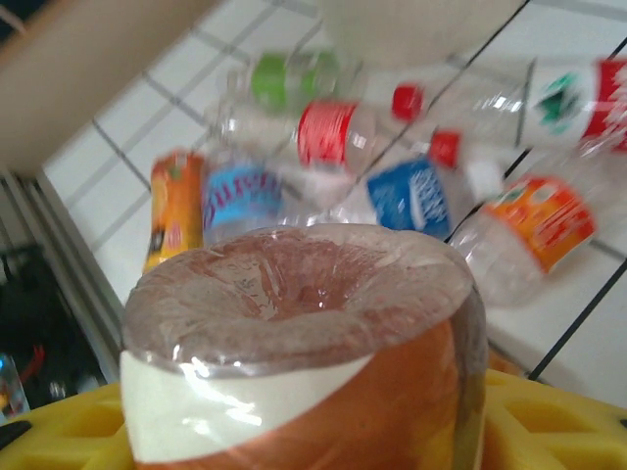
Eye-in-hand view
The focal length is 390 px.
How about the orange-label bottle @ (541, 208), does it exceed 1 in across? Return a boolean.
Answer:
true
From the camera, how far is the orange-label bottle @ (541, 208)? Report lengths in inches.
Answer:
I'd say 9.0 in.
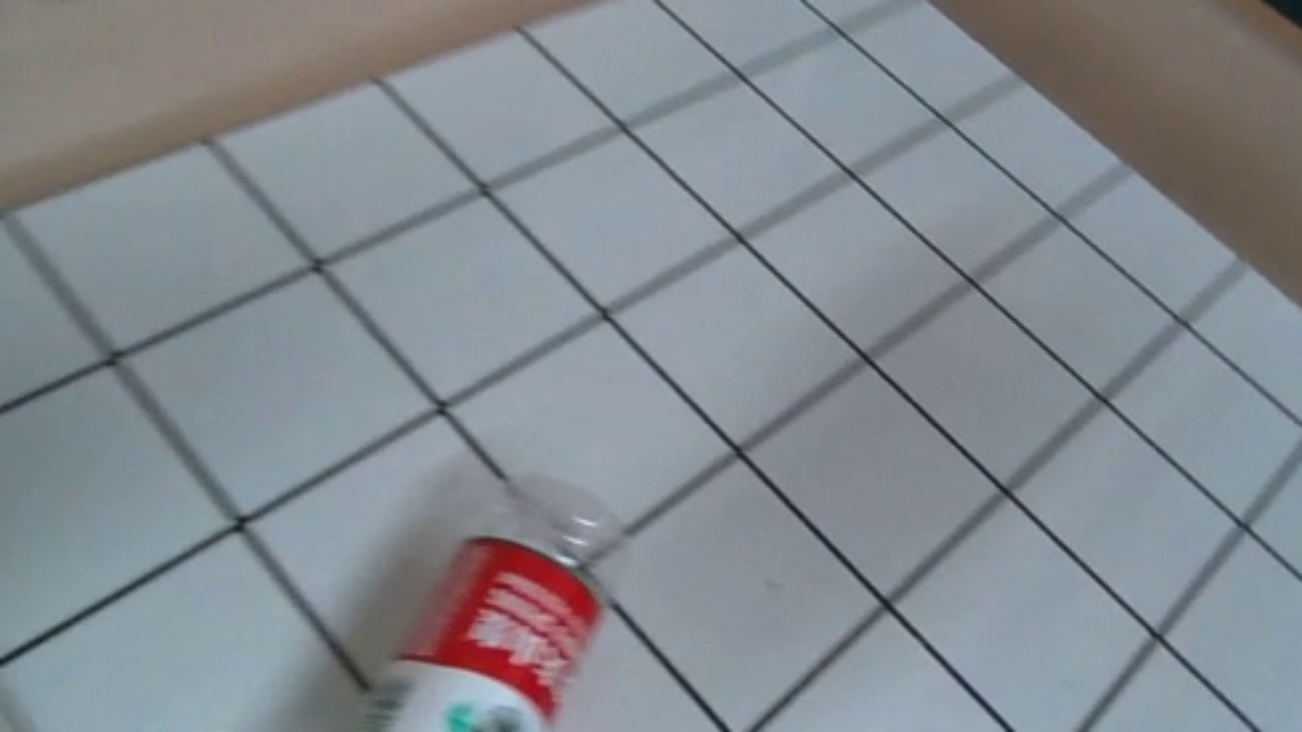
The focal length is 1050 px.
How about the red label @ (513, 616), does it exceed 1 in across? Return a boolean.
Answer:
true
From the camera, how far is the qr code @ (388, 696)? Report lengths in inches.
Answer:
I'd say 13.9 in.
